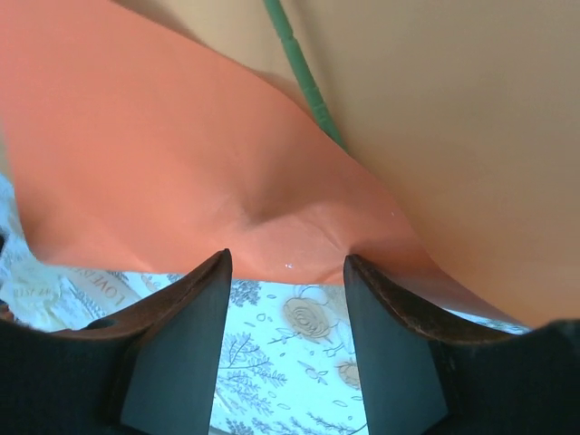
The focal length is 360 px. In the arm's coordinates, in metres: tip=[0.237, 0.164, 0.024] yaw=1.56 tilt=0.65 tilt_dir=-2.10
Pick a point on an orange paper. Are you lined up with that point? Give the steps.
Orange paper: at (158, 158)
Going straight down, the gripper lands at: (302, 247)
Offset right in the image ≈ -0.073 m
Offset up in the image ≈ 0.029 m
Image right, in the arm's axes = (cos(yaw), sin(yaw)) = (cos(1.56), sin(1.56)) = (0.011, 1.000)
Image up, in the arm's axes = (-sin(yaw), cos(yaw)) = (-1.000, 0.011)
Move = offset right × image right + offset up × image up = -0.073 × (0.011, 1.000) + 0.029 × (-1.000, 0.011) = (-0.030, -0.073) m
Target = tip + move = (0.237, 0.164) + (-0.030, -0.073) = (0.207, 0.091) m
Distance to move = √((-0.030)² + (-0.073)²) = 0.079 m
Lined up (within 0.02 m)? 0.079 ≥ 0.02, so no
